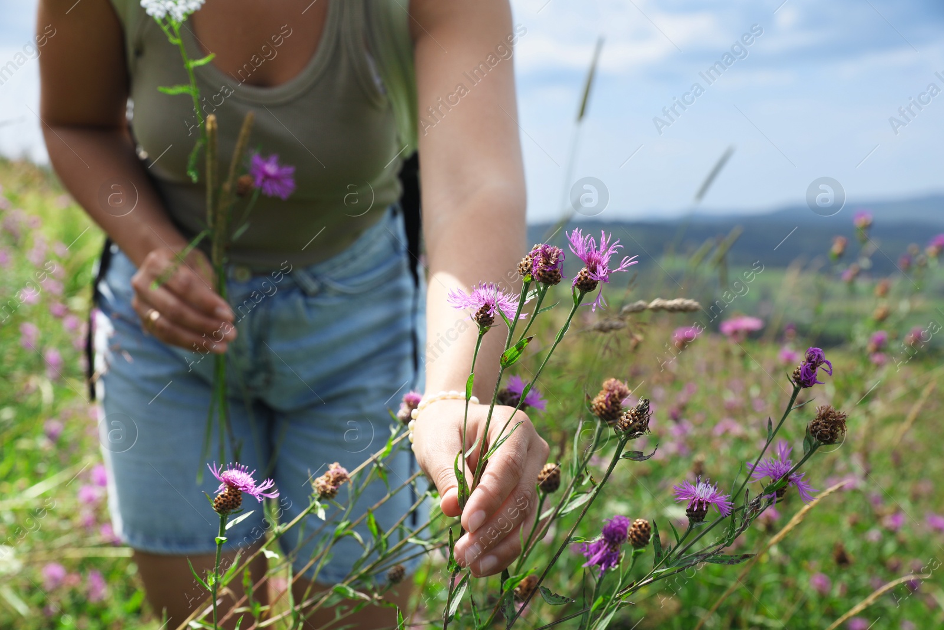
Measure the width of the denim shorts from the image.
Roughly 45.4 centimetres.
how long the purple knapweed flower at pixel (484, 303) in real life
Roughly 5.2 centimetres.
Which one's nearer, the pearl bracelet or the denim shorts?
The pearl bracelet.
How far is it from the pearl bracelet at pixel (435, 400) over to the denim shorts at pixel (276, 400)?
Roughly 53.9 centimetres.
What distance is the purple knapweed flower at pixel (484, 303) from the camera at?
Roughly 55.7 centimetres.
